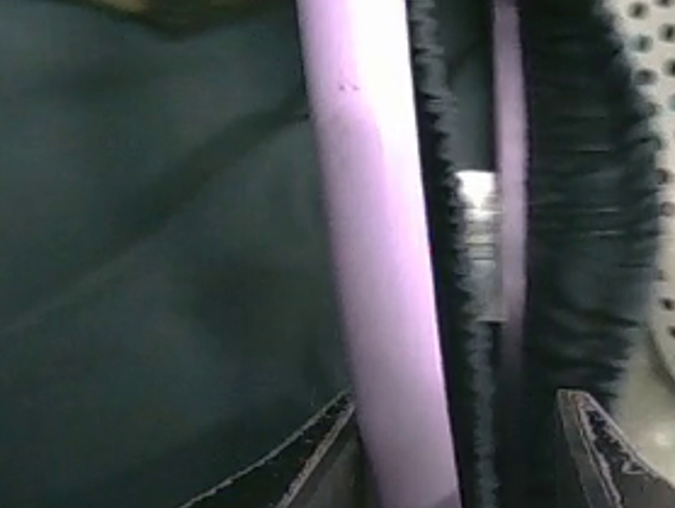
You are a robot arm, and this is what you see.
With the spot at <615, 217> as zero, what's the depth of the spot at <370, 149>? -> -6 centimetres
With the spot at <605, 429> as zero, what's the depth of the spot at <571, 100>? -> 6 centimetres
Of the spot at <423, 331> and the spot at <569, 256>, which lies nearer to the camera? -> the spot at <423, 331>
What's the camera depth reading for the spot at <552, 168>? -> 18 centimetres
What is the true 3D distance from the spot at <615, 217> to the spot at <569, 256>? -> 1 centimetre
